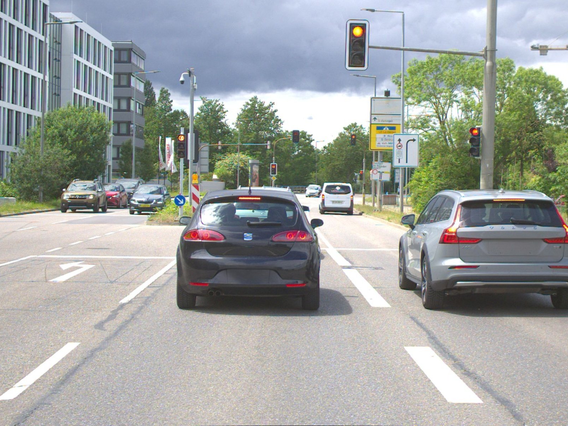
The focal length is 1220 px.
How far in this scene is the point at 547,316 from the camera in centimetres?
1440

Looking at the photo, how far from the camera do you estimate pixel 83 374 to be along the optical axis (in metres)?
9.84

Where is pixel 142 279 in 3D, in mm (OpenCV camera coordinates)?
(-2184, 1026, 18834)

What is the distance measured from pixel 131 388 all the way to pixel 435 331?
4.67 meters

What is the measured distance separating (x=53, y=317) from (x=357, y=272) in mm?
8658

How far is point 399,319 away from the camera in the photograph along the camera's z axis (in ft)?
46.3

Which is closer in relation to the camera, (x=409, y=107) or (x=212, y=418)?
(x=212, y=418)

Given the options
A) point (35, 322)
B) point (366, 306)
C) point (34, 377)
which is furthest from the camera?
point (366, 306)

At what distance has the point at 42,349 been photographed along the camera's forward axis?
1122cm

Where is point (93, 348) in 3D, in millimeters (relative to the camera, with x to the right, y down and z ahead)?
(-1774, 1259, 11375)

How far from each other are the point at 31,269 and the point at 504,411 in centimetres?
1407

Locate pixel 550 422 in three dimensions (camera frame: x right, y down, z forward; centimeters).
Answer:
(175, 137, 799)

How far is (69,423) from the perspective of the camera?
25.4ft

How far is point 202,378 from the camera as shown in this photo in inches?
381

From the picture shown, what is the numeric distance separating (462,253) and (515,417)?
596cm

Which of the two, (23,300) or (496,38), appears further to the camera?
(496,38)

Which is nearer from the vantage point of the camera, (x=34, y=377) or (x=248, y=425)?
(x=248, y=425)

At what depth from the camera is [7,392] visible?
29.3 ft

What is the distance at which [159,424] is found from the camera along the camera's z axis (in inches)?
308

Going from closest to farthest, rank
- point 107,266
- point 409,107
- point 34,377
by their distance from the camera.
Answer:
1. point 34,377
2. point 107,266
3. point 409,107

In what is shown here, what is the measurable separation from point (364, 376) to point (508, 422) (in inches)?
81.5

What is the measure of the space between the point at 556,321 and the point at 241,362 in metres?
4.88

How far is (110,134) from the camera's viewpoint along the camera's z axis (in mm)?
72907
